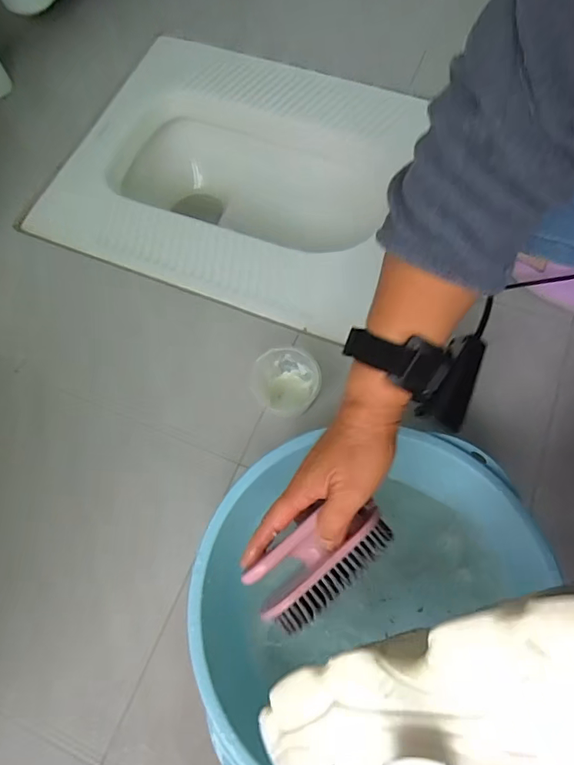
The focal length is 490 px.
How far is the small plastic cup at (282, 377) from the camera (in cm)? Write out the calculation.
Endpoints: (288, 346), (288, 417)
Real span ≈ 7.9 cm
Apparent span = 417 - 346 = 71 px
Distance from the camera = focal length * real span / apparent span = 490 * 7.9 / 71 = 54.5 cm
